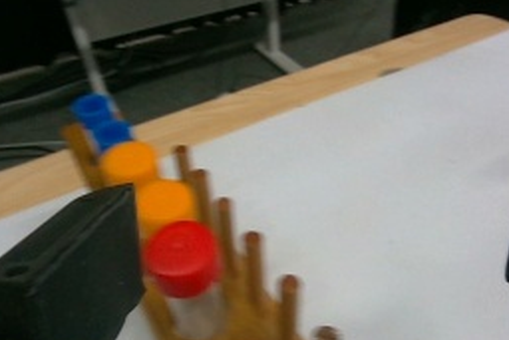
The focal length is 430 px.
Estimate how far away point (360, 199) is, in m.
0.329
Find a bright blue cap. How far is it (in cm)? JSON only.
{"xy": [92, 106], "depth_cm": 21.1}
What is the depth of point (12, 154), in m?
1.455
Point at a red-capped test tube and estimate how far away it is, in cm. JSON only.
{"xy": [183, 265], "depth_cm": 12.5}
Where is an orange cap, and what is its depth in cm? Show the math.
Location: (128, 162)
Opposite edges: (100, 164), (156, 164)
Size in pixels = 156 - 100 = 56 px
Real size ≈ 2.1 cm
Distance = focal length * real size / size in pixels = 430 * 2.1 / 56 = 16.1 cm
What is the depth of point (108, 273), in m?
0.077
